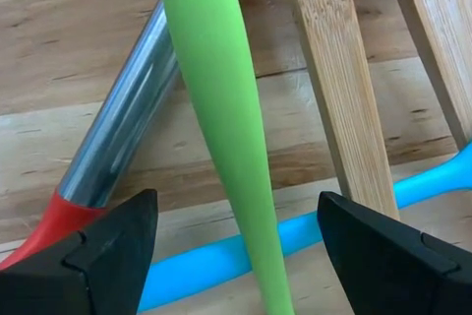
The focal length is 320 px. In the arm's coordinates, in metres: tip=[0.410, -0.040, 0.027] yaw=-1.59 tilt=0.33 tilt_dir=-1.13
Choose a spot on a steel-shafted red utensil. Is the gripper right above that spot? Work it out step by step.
Steel-shafted red utensil: pixel (111, 127)
Going straight down, the gripper lands at: (236, 206)
Gap right in the image ≈ -0.040 m
Gap up in the image ≈ 0.029 m
Image right, in the arm's axes = (cos(yaw), sin(yaw)) = (cos(-1.59), sin(-1.59)) = (-0.019, -1.000)
Image up, in the arm's axes = (-sin(yaw), cos(yaw)) = (1.000, -0.019)
Move = gap right × image right + gap up × image up = -0.040 × (-0.019, -1.000) + 0.029 × (1.000, -0.019) = (0.030, 0.039) m
Goal = tip + move = (0.410, -0.040) + (0.030, 0.039) = (0.440, -0.001) m
Length of the move = √(0.030² + 0.039²) = 0.049 m
Lined up (within 0.02 m)? 0.049 ≥ 0.02, so no
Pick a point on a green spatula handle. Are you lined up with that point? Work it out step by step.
Green spatula handle: pixel (224, 127)
Going straight down, the gripper lands at: (236, 206)
Gap right in the image ≈ -0.014 m
Gap up in the image ≈ 0.032 m
Image right, in the arm's axes = (cos(yaw), sin(yaw)) = (cos(-1.59), sin(-1.59)) = (-0.019, -1.000)
Image up, in the arm's axes = (-sin(yaw), cos(yaw)) = (1.000, -0.019)
Move = gap right × image right + gap up × image up = -0.014 × (-0.019, -1.000) + 0.032 × (1.000, -0.019) = (0.032, 0.013) m
Goal = tip + move = (0.410, -0.040) + (0.032, 0.013) = (0.442, -0.027) m
Length of the move = √(0.032² + 0.013²) = 0.035 m
Lined up (within 0.02 m)? 0.035 ≥ 0.02, so no
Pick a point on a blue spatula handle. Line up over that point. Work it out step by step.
Blue spatula handle: pixel (205, 265)
Going straight down, the gripper lands at: (236, 206)
Gap right in the image ≈ -0.011 m
Gap up in the image ≈ -0.021 m
Image right, in the arm's axes = (cos(yaw), sin(yaw)) = (cos(-1.59), sin(-1.59)) = (-0.019, -1.000)
Image up, in the arm's axes = (-sin(yaw), cos(yaw)) = (1.000, -0.019)
Move = gap right × image right + gap up × image up = -0.011 × (-0.019, -1.000) + (-0.021) × (1.000, -0.019) = (-0.021, 0.011) m
Goal = tip + move = (0.410, -0.040) + (-0.021, 0.011) = (0.389, -0.029) m
Length of the move = √((-0.021)² + 0.011²) = 0.024 m
Lined up already (within 0.02 m)? 0.024 ≥ 0.02, so no
